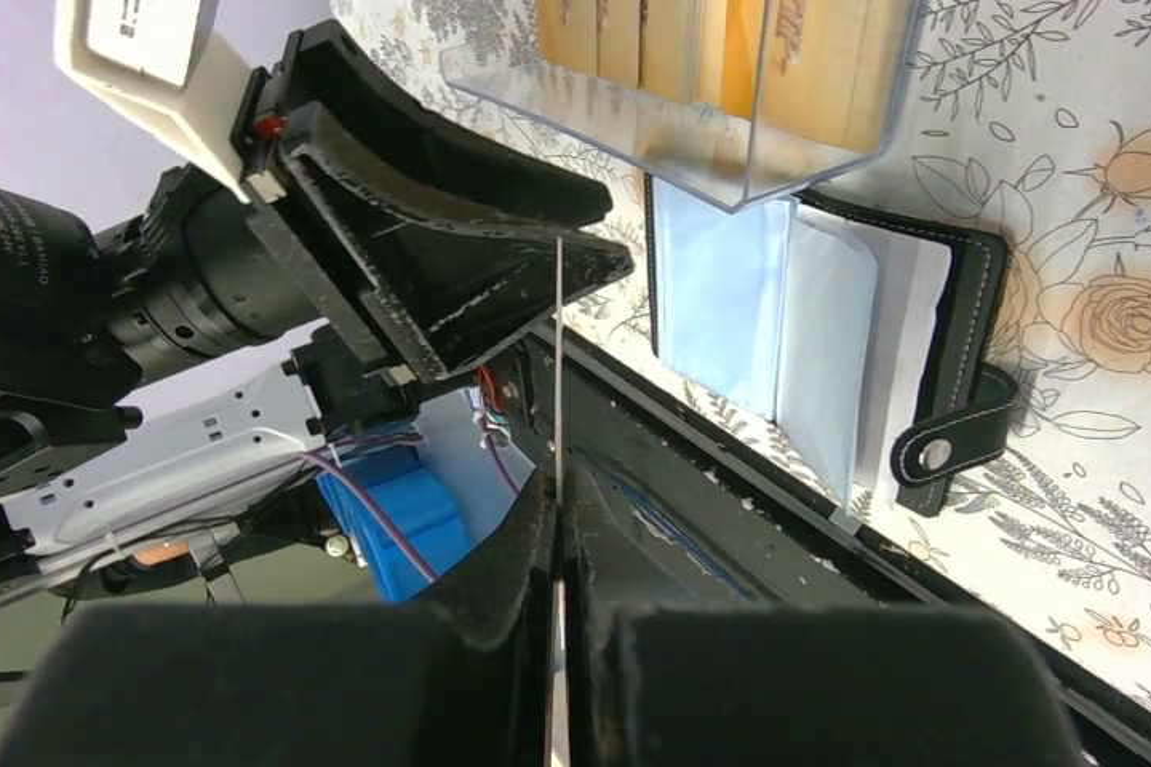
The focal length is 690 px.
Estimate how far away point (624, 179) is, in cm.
33.5
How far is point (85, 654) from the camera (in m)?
0.032
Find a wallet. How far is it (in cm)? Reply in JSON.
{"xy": [825, 296], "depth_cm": 23.7}
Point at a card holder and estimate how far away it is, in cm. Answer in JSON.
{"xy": [961, 400], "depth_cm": 21.1}
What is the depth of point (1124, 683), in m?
0.209
